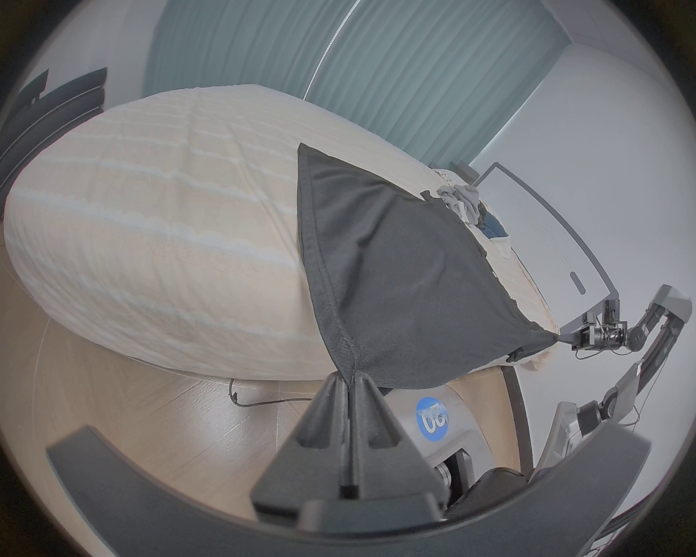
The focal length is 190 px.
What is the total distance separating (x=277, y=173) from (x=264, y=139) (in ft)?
0.459

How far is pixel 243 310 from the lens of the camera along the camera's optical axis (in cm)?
14.8

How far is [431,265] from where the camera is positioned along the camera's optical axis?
27.7cm

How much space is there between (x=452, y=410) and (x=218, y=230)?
52.9 centimetres

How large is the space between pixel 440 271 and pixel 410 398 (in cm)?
24.4

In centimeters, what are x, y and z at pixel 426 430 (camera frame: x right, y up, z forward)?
(15.1, -29.0, 28.0)

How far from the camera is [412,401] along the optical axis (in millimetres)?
308

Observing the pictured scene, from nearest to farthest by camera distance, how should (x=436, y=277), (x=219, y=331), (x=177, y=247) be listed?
(x=177, y=247) < (x=219, y=331) < (x=436, y=277)

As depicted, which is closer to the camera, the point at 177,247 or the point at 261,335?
the point at 177,247

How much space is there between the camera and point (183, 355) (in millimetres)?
192

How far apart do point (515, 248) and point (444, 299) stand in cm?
137.4

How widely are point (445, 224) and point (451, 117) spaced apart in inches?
69.10

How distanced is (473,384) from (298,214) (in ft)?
3.729

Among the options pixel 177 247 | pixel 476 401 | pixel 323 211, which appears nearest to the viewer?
pixel 177 247

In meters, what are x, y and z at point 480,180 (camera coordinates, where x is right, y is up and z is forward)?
(1.290, 0.940, 1.444)

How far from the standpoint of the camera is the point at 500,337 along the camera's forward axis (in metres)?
0.290

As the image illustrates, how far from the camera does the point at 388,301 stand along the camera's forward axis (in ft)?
0.646

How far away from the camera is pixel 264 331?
0.165 metres

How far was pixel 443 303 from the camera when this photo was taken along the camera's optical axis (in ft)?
0.809

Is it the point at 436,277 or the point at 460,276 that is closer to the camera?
the point at 436,277

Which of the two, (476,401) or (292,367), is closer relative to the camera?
(292,367)

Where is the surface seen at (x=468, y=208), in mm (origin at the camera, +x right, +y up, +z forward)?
(509, 293, 677)

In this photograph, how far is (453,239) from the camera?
0.411m
